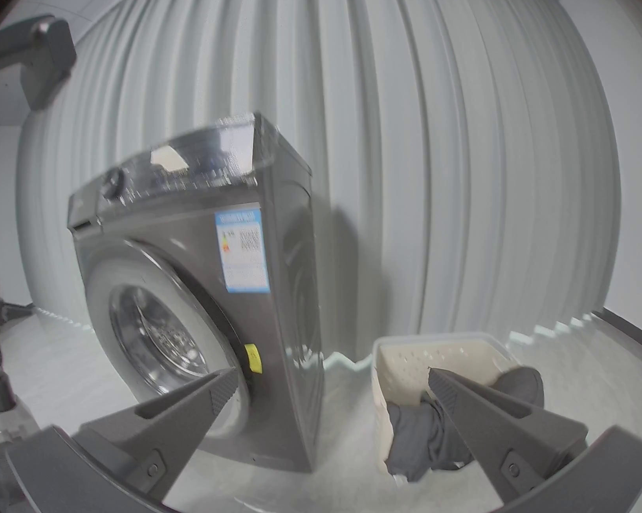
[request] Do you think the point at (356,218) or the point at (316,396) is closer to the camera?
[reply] Should be the point at (316,396).
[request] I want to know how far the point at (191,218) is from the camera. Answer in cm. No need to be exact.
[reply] Close to 26 cm.
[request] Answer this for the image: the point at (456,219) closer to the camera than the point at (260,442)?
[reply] nope
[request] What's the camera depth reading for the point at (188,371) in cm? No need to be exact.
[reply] I'd say 44 cm.
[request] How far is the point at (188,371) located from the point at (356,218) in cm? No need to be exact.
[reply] It's about 73 cm.
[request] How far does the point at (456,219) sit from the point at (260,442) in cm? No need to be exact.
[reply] Somewhere around 98 cm.
